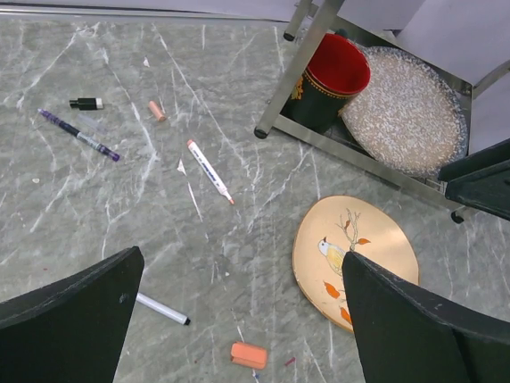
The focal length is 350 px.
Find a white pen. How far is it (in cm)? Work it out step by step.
Pixel: (192, 146)
Endpoints: (188, 141), (232, 203)
Size in the image = √((232 − 188)² + (203 − 141)²) = 76 px
Real size ≈ 11.1 cm
Depth = focal length × real size ÷ size in the image = 350 × 11.1 ÷ 76 = 51.1 cm
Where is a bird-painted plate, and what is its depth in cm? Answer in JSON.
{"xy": [341, 223], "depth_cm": 52.1}
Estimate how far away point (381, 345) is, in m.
0.10
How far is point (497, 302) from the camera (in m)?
0.57
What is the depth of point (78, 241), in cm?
40.2
